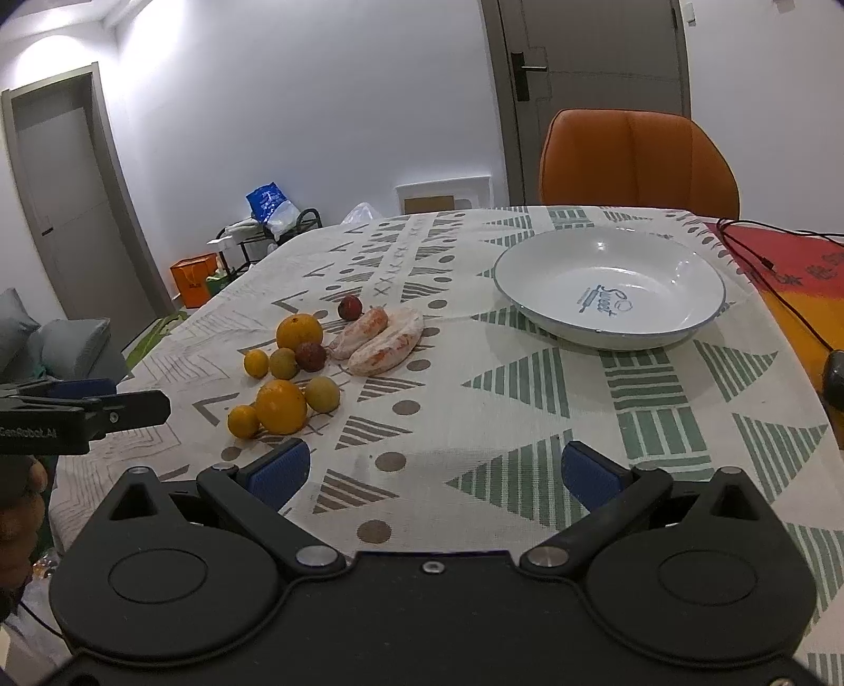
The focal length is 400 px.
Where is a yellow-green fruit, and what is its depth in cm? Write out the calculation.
Location: (320, 391)
Endpoints: (309, 381), (335, 408)
Span in pixels = √((335 - 309)² + (408 - 381)²) = 37 px
Real span ≈ 2.7 cm
Distance from the camera = focal length · real span / span in pixels = 400 · 2.7 / 37 = 29.2 cm
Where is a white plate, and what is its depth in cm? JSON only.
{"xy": [611, 289], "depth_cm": 34.5}
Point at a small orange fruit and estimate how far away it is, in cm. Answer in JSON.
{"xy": [279, 403], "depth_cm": 25.4}
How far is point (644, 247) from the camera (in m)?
0.355
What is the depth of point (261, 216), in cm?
181.5
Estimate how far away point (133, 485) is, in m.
0.067
